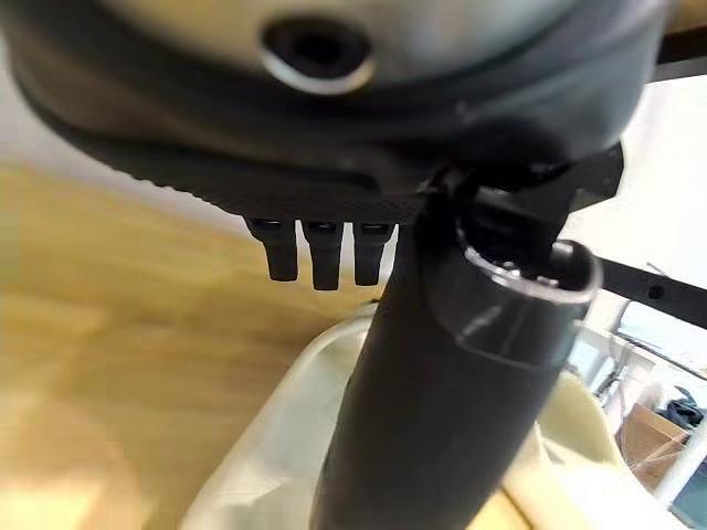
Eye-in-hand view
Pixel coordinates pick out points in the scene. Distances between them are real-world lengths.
The distance from pixel (102,424) to pixel (474,221) is 6.6 inches.
The distance from pixel (114,511) to pixel (352,69) is 6.2 inches.
The distance from pixel (454,65) to pixel (317,495) is 4.3 inches.
The depth of pixel (102,424) exceeds that of pixel (474,221) by 3.0 inches.
Comparing how far pixel (454,65) and pixel (317,495) are from the camera, the farther is pixel (317,495).
Relative to the camera, pixel (415,384) sits at a depth of 2.6 inches.
In camera coordinates, pixel (352,69) has a depth of 1.8 inches.
The distance between the lens and pixel (114,511) is 4.6 inches.
